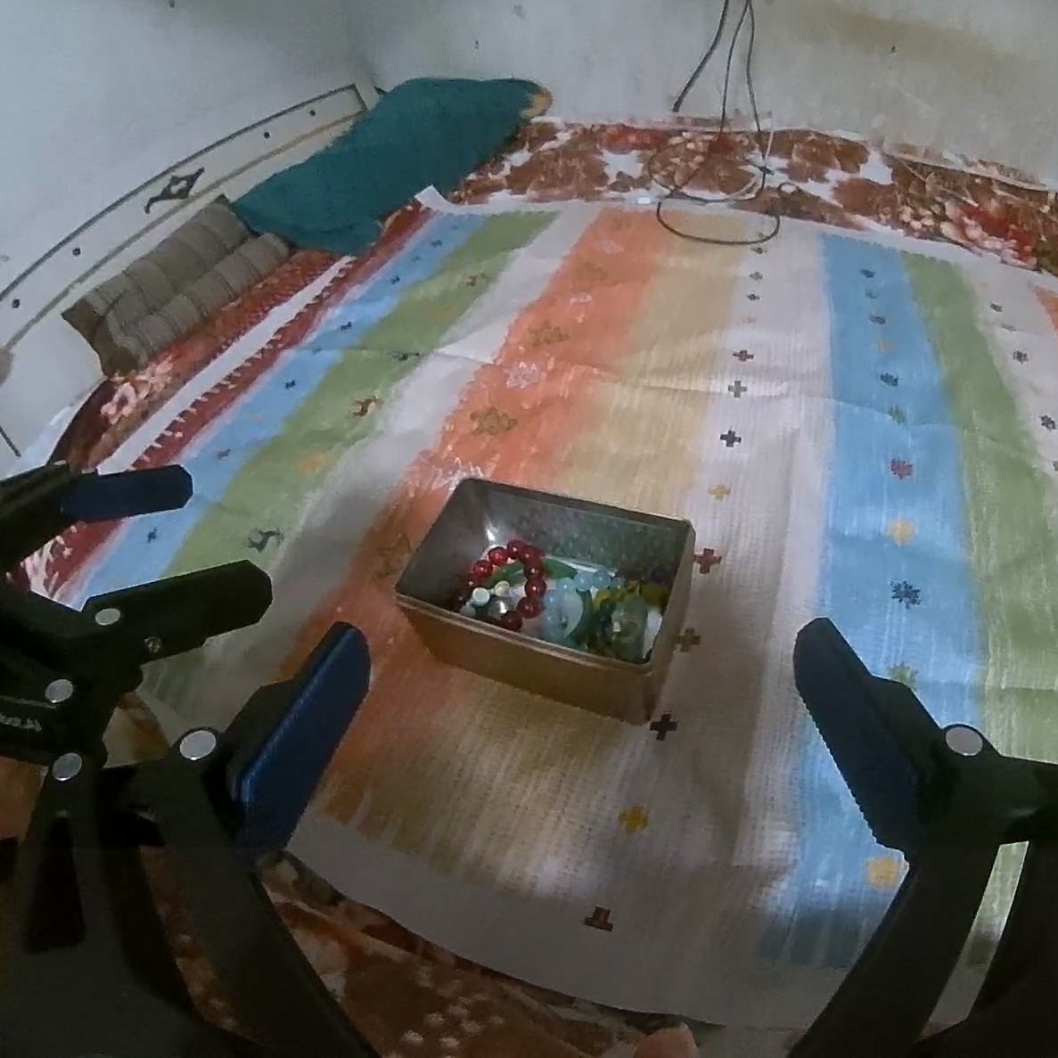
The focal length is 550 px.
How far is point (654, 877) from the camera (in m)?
0.204
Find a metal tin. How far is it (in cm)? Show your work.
Pixel: (485, 512)
Opposite edges: (514, 685), (573, 498)
Span in pixels = sqrt((573 - 514)**2 + (685 - 498)**2) = 196 px
Real span ~ 10.9 cm
Depth = focal length * real span / span in pixels = 550 * 10.9 / 196 = 30.6 cm
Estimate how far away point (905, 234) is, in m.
0.659
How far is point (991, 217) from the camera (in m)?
0.657
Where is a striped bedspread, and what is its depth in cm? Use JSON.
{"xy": [955, 456], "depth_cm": 37.3}
